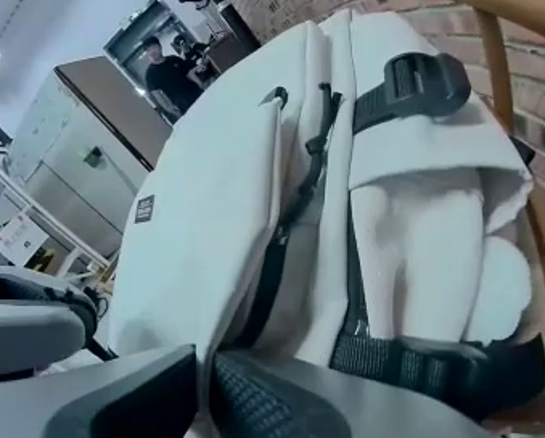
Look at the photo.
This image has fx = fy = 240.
- which of the spot at (36, 155) and the spot at (370, 284) does the camera see from farther away
- The spot at (36, 155)
- how far away is the spot at (322, 384) from the camera in this shot
Answer in meters.
- About 0.07 metres
- Give me the range from the camera to the spot at (174, 5). Answer in meters.
- About 3.39 metres
- what is distance of the spot at (214, 60) to the camera
Answer in meters.
- About 2.39 metres
- If I'm looking through this camera, how far away is the spot at (39, 70)? Answer in meters.
- About 3.13 metres
